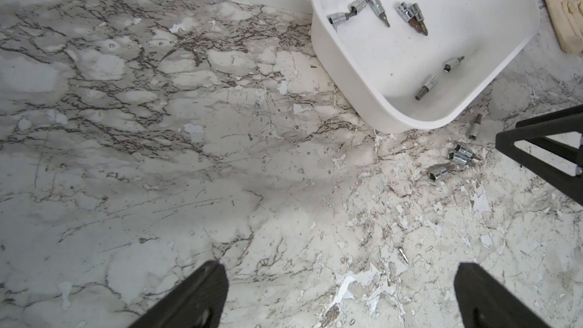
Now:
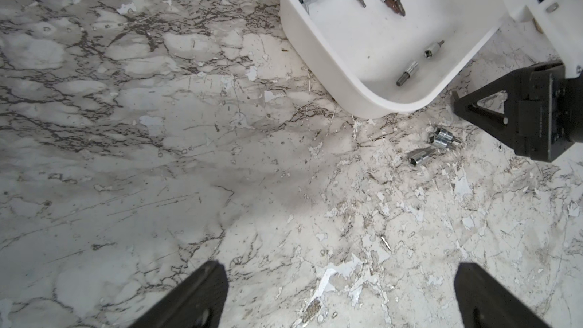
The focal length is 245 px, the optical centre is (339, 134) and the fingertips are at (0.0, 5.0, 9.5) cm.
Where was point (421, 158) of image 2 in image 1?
[441, 173]
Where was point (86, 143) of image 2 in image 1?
[138, 146]
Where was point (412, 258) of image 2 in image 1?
[429, 273]
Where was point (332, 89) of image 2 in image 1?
[356, 103]
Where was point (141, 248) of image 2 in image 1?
[180, 244]
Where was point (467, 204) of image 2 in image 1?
[486, 222]
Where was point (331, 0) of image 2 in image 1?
[358, 21]
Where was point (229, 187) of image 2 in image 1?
[259, 192]
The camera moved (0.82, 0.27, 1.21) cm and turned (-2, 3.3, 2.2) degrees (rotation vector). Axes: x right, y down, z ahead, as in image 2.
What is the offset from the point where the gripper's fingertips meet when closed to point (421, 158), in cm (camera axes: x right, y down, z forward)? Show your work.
In image 1: (441, 173)
Lens distortion: small
With the camera's turn undone = (441, 173) rotated by (2, -3.3, -2.2) degrees = (426, 160)
Parallax in x = 426 - 421 = 5 px, too small to triangulate
Depth by eye ≈ 24.6 cm
Right of the camera ≈ 8.3 cm
Down from the camera ≈ 2.2 cm
From the fingertips = (right, down, depth) - fingertips = (8.3, 2.2, 24.6) - (0.0, 5.0, 9.5) = (8.3, -2.8, 15.1) cm
If I closed now, would that point be between the fingertips? no
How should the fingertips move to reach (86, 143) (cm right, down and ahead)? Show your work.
In image 1: (138, 146)
Lens distortion: small
With the camera's turn undone = (138, 146) rotated by (2, -3.3, -2.2) degrees = (114, 146)
Parallax in x = 114 - 86 = 28 px
Pixels from centre = 114 - 339 = -225 px
Depth = (focal length × move right - pixels from centre × move ahead) / parallax = (245 × 0.82 - (-225) × 1.21) / 28 = (200.9 - (-272.25)) / 28 = 473.15 / 28 = 16.9 cm
Right of the camera = (x - centre x) × depth / focal length = (86 - 339) × 16.9 / 245 = -17.5 cm
Down from the camera = (y - centre y) × depth / focal length = (143 - 134) × 16.9 / 245 = 0.6 cm
From the fingertips = (right, down, depth) - fingertips = (-17.5, 0.6, 16.9) - (0.0, 5.0, 9.5) = (-17.5, -4.4, 7.4) cm
If I closed now, would that point be between the fingertips? no
